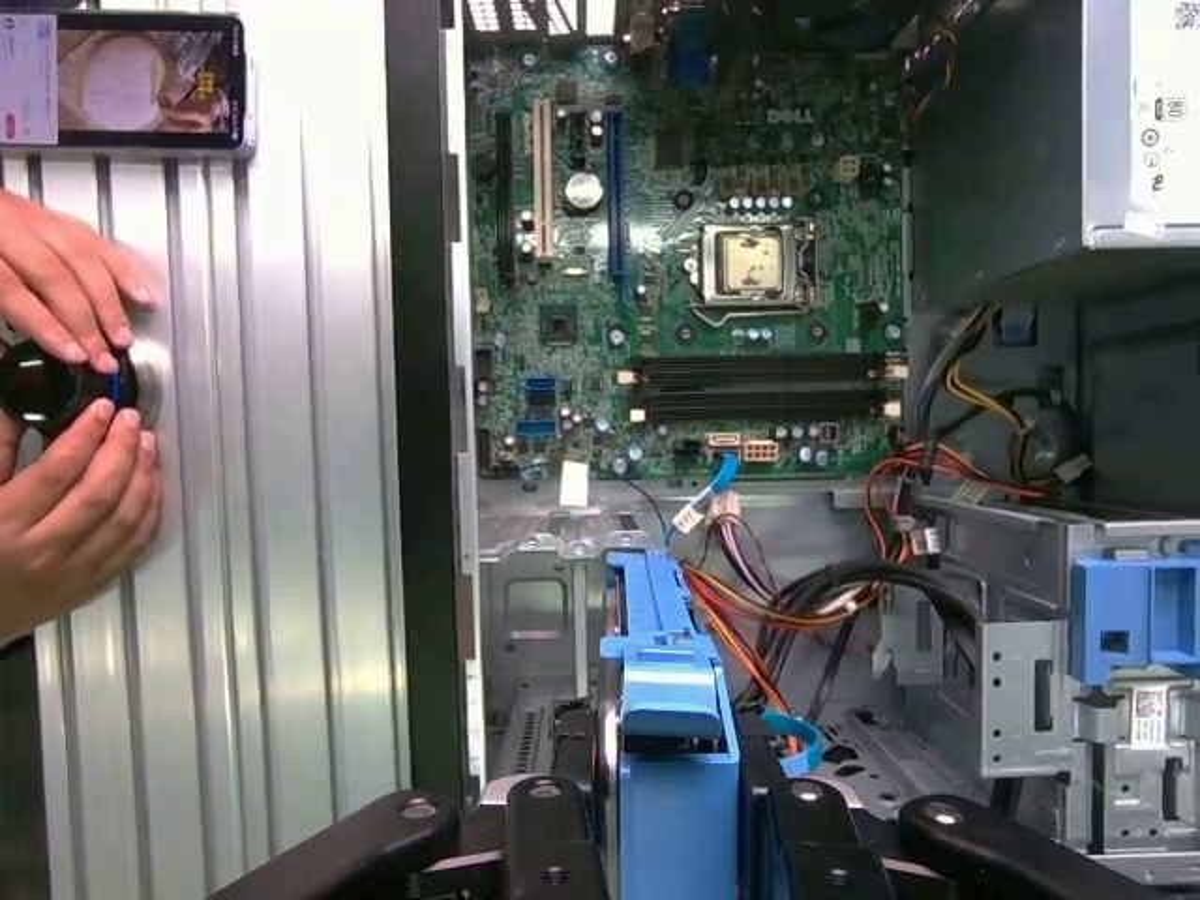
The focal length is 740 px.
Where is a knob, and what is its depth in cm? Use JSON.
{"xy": [47, 392], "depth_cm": 38.5}
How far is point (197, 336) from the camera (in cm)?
43.1
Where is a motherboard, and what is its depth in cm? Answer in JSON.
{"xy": [689, 257], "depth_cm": 41.6}
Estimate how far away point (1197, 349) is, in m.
0.34
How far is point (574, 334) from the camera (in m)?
0.42
